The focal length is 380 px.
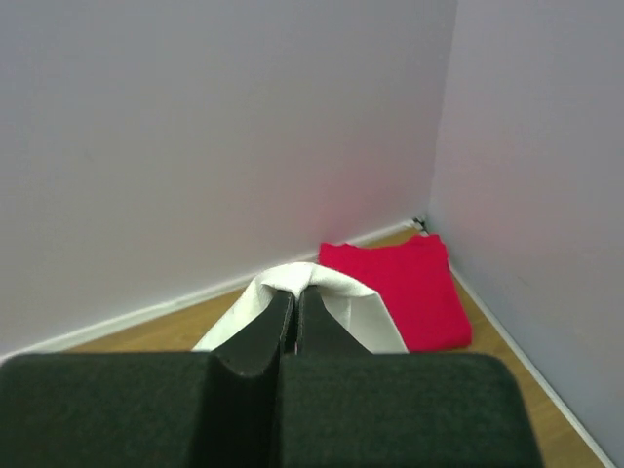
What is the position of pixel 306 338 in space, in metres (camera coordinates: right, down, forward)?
(-0.002, 0.023, 0.088)

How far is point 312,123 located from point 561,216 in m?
0.36

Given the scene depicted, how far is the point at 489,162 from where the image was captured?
1.885 feet

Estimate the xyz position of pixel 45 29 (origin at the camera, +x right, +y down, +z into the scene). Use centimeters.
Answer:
(-28.2, -21.6, 39.6)

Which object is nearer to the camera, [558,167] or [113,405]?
[113,405]

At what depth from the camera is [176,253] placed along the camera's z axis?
0.66 m

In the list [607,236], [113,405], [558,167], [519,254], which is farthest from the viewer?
[519,254]

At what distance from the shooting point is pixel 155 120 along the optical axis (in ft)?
1.63

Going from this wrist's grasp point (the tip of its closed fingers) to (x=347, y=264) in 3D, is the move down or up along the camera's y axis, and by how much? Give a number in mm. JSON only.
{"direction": "down", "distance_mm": 33}

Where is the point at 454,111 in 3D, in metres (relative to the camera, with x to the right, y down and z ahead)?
(0.227, -0.201, 0.616)

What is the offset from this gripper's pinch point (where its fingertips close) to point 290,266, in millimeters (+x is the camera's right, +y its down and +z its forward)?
(-3, -8, -5)

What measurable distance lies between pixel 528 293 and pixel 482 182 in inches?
7.35

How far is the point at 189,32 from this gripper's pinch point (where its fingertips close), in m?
0.41

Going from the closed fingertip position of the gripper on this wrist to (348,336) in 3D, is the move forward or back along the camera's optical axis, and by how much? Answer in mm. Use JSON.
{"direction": "back", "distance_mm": 59}

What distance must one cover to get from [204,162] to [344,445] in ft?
1.87

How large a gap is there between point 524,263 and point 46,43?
2.211ft

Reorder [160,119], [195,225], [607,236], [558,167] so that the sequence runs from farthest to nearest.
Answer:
[195,225], [160,119], [558,167], [607,236]

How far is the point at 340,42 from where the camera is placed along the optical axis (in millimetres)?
510

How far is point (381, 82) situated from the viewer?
57.2 cm

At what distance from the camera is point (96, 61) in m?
0.43

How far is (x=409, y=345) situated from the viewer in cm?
59.5

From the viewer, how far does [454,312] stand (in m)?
0.61

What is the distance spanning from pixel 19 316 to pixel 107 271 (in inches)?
6.59

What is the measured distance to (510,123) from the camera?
1.678 feet

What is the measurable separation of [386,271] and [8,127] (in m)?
0.58

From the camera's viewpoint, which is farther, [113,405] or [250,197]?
[250,197]
